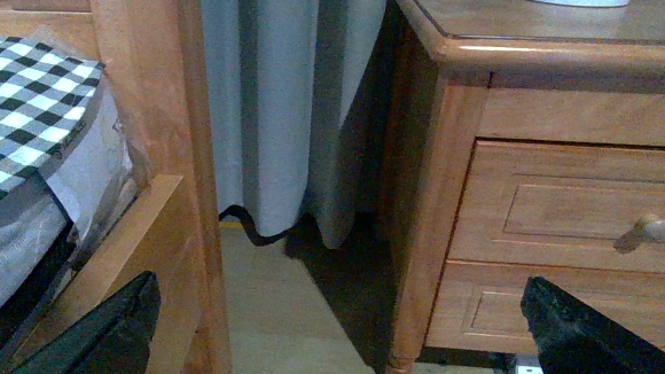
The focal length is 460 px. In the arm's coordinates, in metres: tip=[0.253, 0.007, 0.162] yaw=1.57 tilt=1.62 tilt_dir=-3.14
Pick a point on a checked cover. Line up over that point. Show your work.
Checked cover: at (0, 121)
Going straight down, the gripper lands: below the image
Error right in the image ≈ -0.166 m
Error up in the image ≈ 0.151 m
Image right, in the arm's axes = (cos(yaw), sin(yaw)) = (cos(1.57), sin(1.57)) = (0.001, 1.000)
Image up, in the arm's axes = (-sin(yaw), cos(yaw)) = (-1.000, 0.001)
Move = error right × image right + error up × image up = -0.166 × (0.001, 1.000) + 0.151 × (-1.000, 0.001) = (-0.151, -0.166) m
Goal = tip + move = (0.253, 0.007) + (-0.151, -0.166) = (0.102, -0.159) m
Length of the move = √((-0.151)² + (-0.166)²) = 0.224 m
Lined up to begin with (within 0.02 m)? 0.224 ≥ 0.02, so no
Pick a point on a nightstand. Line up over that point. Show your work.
Nightstand: at (436, 143)
Going straight down, the gripper lands: below the image
Error right in the image ≈ 0.120 m
Error up in the image ≈ 0.313 m
Image right, in the arm's axes = (cos(yaw), sin(yaw)) = (cos(1.57), sin(1.57)) = (0.001, 1.000)
Image up, in the arm's axes = (-sin(yaw), cos(yaw)) = (-1.000, 0.001)
Move = error right × image right + error up × image up = 0.120 × (0.001, 1.000) + 0.313 × (-1.000, 0.001) = (-0.313, 0.120) m
Goal = tip + move = (0.253, 0.007) + (-0.313, 0.120) = (-0.060, 0.127) m
Length of the move = √((-0.313)² + 0.120²) = 0.335 m
Lined up to begin with (within 0.02 m)? 0.335 ≥ 0.02, so no
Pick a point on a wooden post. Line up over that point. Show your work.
Wooden post: at (150, 86)
Going straight down, the gripper lands: below the image
Error right in the image ≈ -0.112 m
Error up in the image ≈ 0.242 m
Image right, in the arm's axes = (cos(yaw), sin(yaw)) = (cos(1.57), sin(1.57)) = (0.001, 1.000)
Image up, in the arm's axes = (-sin(yaw), cos(yaw)) = (-1.000, 0.001)
Move = error right × image right + error up × image up = -0.112 × (0.001, 1.000) + 0.242 × (-1.000, 0.001) = (-0.242, -0.112) m
Goal = tip + move = (0.253, 0.007) + (-0.242, -0.112) = (0.011, -0.105) m
Length of the move = √((-0.242)² + (-0.112)²) = 0.267 m
Lined up to begin with (within 0.02 m)? 0.267 ≥ 0.02, so no
